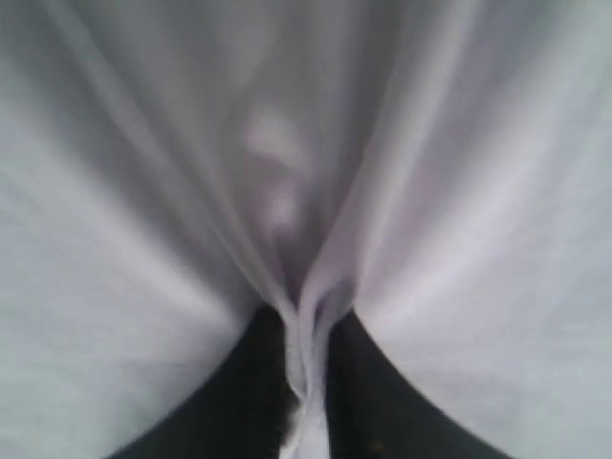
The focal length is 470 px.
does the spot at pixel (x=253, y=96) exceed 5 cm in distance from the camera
Yes
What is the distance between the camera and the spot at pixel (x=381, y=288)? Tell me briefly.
Maybe 11.5 cm.
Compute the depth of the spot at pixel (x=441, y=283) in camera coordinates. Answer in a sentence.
It's roughly 11.4 cm from the lens.
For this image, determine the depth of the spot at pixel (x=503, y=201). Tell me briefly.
Roughly 10.8 cm from the viewpoint.
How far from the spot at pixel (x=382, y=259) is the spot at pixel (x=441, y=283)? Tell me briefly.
roughly 1.5 cm
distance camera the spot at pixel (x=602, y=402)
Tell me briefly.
Roughly 12.0 cm from the viewpoint.
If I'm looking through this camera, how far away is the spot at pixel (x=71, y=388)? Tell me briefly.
12.5 cm.
